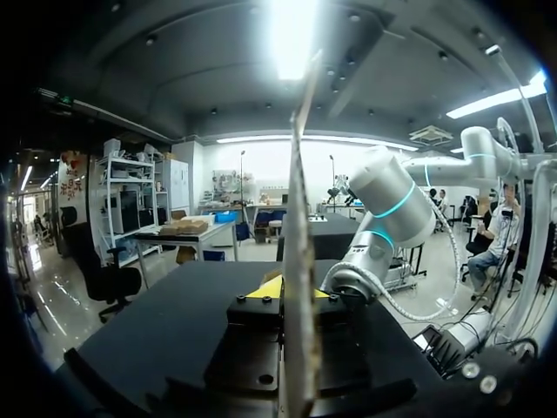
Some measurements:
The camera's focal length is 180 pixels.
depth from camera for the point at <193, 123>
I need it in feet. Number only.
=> 13.6
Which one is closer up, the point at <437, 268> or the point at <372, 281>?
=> point at <372, 281>
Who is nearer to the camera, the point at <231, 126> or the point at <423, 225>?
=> point at <423, 225>
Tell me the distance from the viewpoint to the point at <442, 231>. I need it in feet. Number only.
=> 12.0
